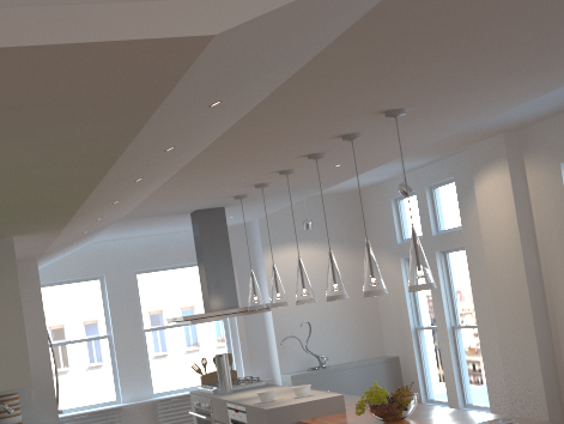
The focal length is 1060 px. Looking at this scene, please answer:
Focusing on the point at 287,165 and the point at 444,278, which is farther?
the point at 444,278

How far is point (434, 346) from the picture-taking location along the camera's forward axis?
37.2 feet

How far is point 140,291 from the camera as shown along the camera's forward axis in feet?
41.1

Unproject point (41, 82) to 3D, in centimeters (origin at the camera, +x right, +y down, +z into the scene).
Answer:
(-62, -34, 283)

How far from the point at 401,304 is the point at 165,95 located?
8.93m

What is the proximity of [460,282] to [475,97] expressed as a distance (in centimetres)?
514

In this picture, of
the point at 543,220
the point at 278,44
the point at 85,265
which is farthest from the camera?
the point at 85,265

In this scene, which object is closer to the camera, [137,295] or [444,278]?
[444,278]

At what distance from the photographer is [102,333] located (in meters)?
12.4

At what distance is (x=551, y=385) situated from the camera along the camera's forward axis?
8760 millimetres

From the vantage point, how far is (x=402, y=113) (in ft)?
18.8

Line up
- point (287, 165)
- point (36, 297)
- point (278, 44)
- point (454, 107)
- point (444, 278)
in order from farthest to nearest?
1. point (444, 278)
2. point (36, 297)
3. point (287, 165)
4. point (454, 107)
5. point (278, 44)

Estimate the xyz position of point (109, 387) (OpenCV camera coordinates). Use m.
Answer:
(-1.95, 2.00, 12.28)

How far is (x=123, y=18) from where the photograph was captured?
253 cm

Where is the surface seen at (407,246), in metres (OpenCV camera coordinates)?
(1.37, 0.37, 11.51)

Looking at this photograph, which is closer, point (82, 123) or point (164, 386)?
point (82, 123)

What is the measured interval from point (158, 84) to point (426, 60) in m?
1.78

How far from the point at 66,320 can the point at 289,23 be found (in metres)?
9.77

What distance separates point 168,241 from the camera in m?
12.5

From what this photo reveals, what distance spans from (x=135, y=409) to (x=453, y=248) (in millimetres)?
4209

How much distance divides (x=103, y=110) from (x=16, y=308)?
4036 mm

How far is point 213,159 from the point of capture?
6.71m

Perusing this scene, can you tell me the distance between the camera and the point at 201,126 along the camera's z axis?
15.5 feet
